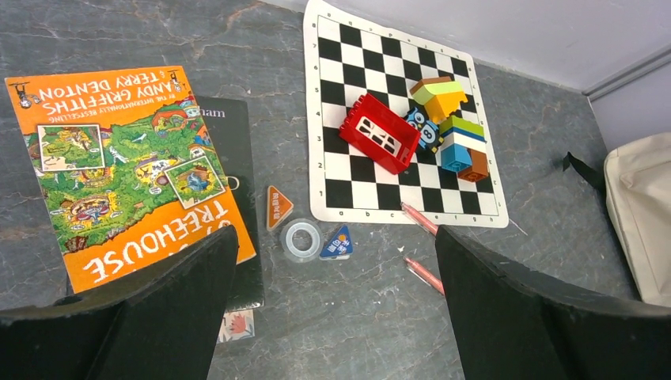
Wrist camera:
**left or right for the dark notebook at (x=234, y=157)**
left

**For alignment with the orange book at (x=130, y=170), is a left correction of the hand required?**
Yep

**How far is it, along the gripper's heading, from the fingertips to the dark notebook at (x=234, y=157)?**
About 167mm along the axis.

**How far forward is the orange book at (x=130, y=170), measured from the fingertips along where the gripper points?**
The orange book at (x=130, y=170): 111mm.

